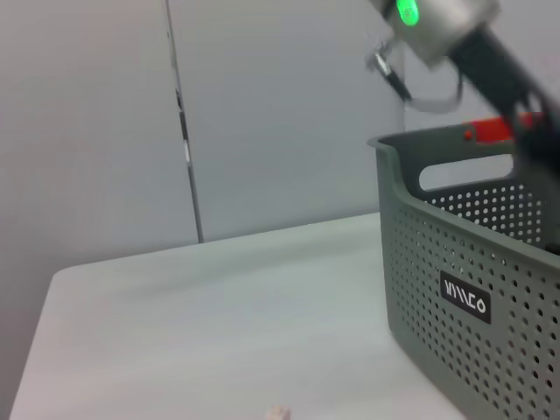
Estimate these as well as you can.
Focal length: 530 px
Measured in 3D, the distance from the spot at 436,109 to the spot at 320,188 is 230 millimeters.
Seen from the camera, the spot at 303,112 lies at a depth of 874 millimeters.
Along the camera's viewing axis, the spot at 320,188 is 923 millimeters out.
Seen from the camera, the spot at 119,94 lies at a depth of 796 millimeters.
The spot at 248,187 is at a depth of 888 millimeters.
